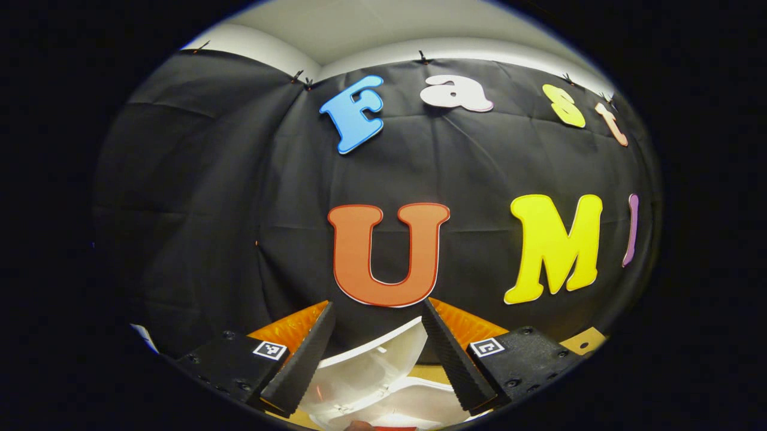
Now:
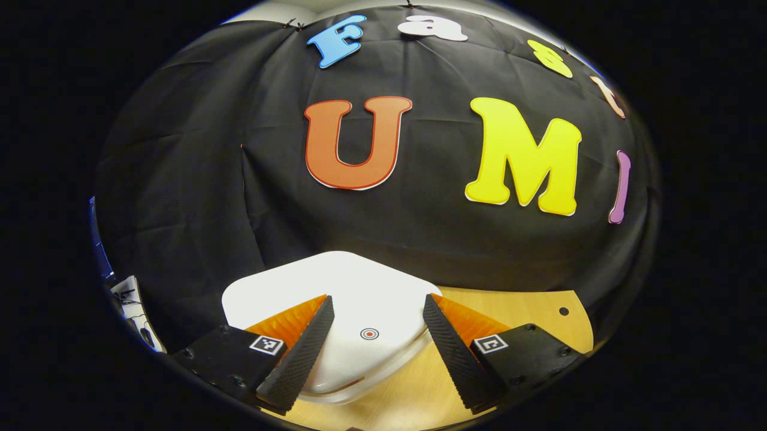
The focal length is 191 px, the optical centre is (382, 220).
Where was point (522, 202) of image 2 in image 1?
[553, 291]
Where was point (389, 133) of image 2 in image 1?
[427, 251]
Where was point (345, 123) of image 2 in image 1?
[377, 235]
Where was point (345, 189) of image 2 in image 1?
[381, 306]
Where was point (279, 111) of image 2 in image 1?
[297, 209]
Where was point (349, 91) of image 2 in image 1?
[376, 191]
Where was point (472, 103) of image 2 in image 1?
[512, 206]
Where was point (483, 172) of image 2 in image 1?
[521, 278]
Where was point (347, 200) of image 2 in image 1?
[382, 314]
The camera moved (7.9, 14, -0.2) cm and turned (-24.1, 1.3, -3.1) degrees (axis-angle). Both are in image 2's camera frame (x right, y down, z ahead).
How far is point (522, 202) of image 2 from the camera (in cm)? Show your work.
Match in image 1: (553, 291)
Lens distortion: too large to triangulate
Depth ≈ 37.8 cm
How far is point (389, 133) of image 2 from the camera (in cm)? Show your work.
Match in image 1: (427, 251)
Lens distortion: too large to triangulate
Depth ≈ 42.4 cm
